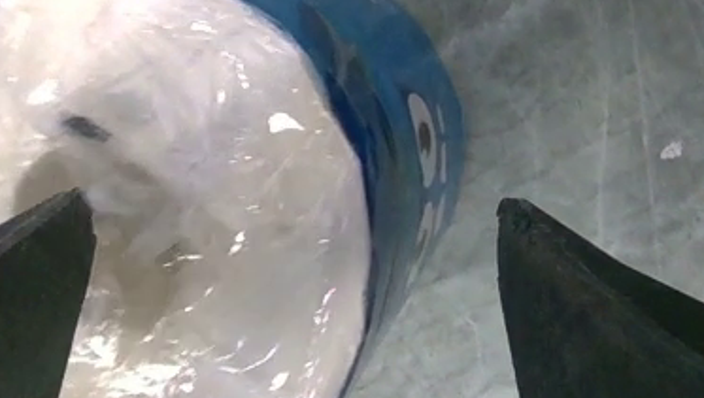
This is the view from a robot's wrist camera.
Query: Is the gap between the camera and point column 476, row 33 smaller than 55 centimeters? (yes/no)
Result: Yes
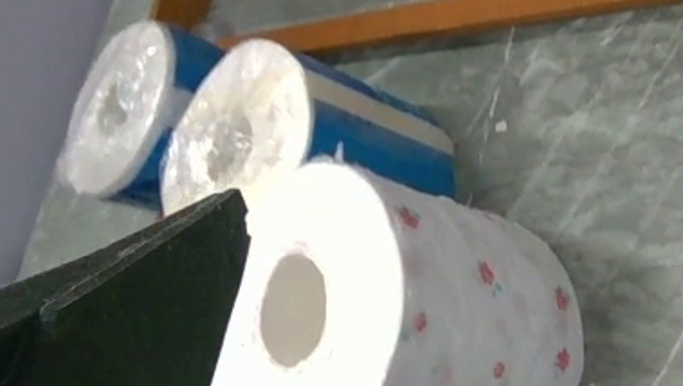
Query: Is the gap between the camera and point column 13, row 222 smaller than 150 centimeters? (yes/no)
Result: Yes
